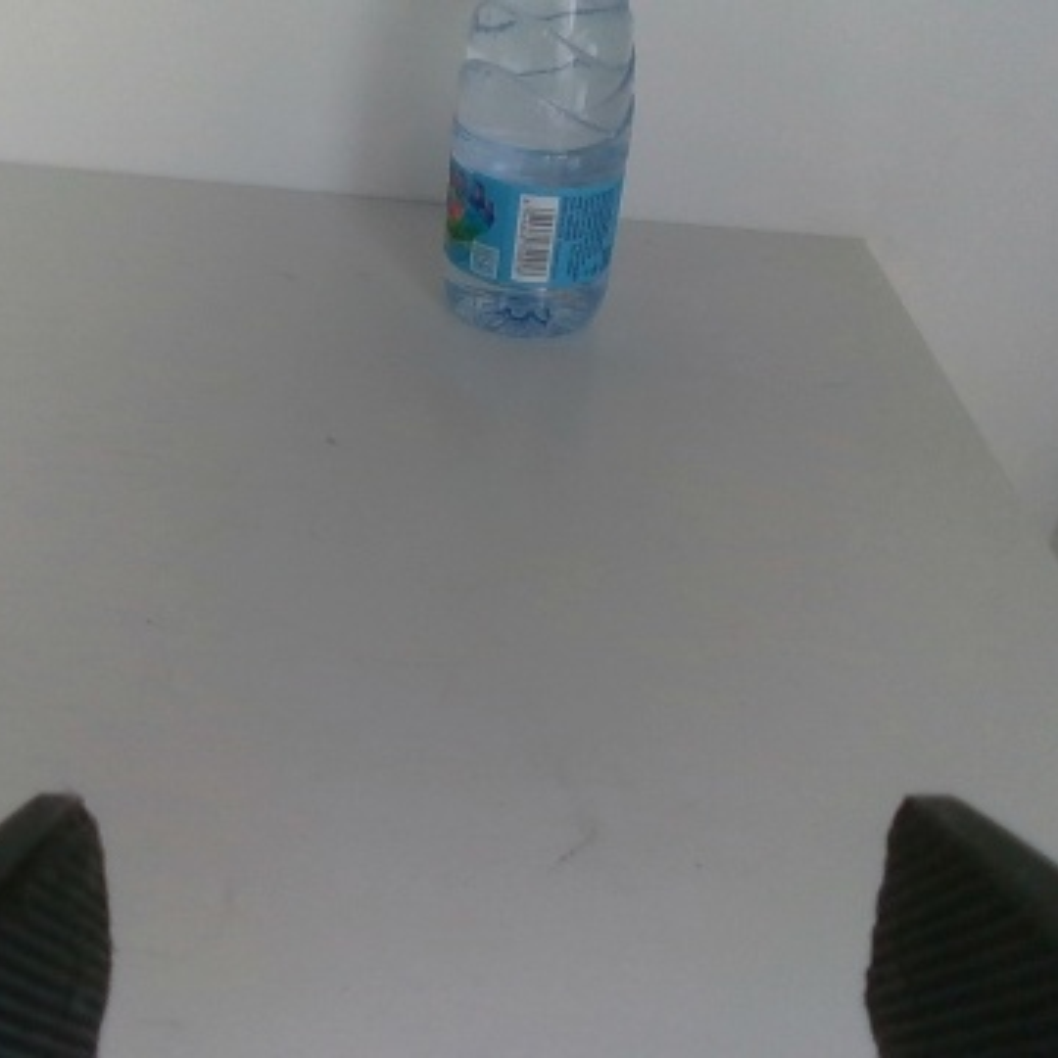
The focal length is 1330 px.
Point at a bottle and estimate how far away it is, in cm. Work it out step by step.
Position in the image: (542, 113)
Edge pixels: (454, 158), (621, 173)
Size in pixels = √((621 − 454)² + (173 − 158)²) = 168 px
Real size ≈ 6.2 cm
Distance = focal length × real size / size in pixels = 1330 × 6.2 / 168 = 49.1 cm
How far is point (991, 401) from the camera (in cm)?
69.6
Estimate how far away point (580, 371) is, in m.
0.514
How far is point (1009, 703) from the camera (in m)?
0.373
